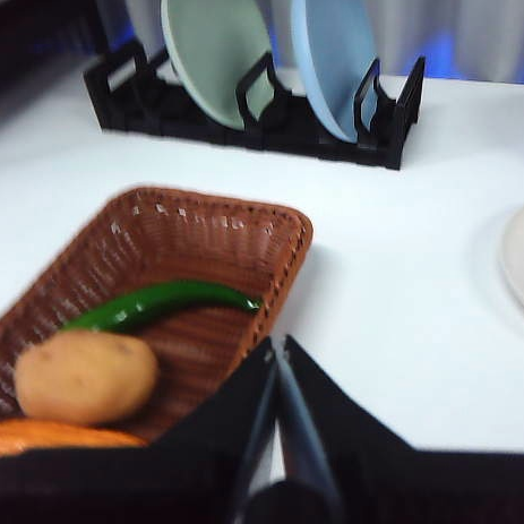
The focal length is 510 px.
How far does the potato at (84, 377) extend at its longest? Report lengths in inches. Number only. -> 3.5
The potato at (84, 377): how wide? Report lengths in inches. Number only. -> 2.3
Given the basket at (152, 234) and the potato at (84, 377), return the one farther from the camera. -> basket
